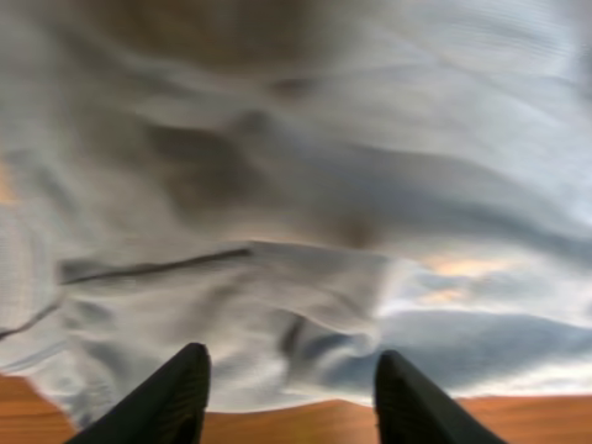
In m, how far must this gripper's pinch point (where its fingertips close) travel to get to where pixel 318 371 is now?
0.068

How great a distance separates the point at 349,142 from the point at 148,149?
5.4 centimetres

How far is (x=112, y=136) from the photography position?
10.6 cm

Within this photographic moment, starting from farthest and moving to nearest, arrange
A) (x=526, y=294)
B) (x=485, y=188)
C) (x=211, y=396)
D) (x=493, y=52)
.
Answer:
1. (x=211, y=396)
2. (x=526, y=294)
3. (x=485, y=188)
4. (x=493, y=52)

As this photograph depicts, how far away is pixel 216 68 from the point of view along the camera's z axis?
95 mm

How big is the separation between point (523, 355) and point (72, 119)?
0.172 m

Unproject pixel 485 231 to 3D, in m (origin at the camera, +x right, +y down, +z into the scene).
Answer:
(0.058, 0.003, 0.123)

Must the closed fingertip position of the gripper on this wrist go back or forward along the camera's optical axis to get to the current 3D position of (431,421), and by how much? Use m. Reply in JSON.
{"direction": "back", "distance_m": 0.035}

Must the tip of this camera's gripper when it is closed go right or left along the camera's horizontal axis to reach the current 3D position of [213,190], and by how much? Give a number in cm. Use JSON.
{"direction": "left", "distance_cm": 2.3}

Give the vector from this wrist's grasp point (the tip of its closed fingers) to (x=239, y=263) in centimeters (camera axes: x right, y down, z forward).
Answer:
(-1.8, -2.0, 3.9)

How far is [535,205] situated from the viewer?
11.7 centimetres

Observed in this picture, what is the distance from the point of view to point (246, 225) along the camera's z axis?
0.124 metres

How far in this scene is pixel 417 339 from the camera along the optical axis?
148mm

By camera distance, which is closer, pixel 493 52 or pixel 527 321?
pixel 493 52

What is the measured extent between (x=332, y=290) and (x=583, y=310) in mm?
90

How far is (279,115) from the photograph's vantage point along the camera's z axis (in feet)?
0.335

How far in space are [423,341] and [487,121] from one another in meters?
0.084

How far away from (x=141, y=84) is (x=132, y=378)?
4.64 inches

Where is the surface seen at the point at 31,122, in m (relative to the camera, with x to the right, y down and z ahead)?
(-0.069, -0.026, 0.104)

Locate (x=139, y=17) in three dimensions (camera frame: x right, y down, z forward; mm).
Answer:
(-35, -45, 88)

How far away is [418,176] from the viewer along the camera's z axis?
0.112 m

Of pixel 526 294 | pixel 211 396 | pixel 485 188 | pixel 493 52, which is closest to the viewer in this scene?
pixel 493 52

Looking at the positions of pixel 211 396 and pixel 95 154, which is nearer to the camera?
pixel 95 154

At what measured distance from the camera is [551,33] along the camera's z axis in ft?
0.290

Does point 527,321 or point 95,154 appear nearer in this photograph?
point 95,154

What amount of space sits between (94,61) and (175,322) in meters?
0.096

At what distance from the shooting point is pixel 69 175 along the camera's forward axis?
11.4 cm
